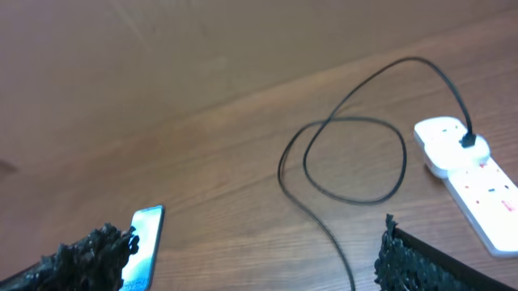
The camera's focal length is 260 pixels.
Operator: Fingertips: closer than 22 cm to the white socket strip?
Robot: No
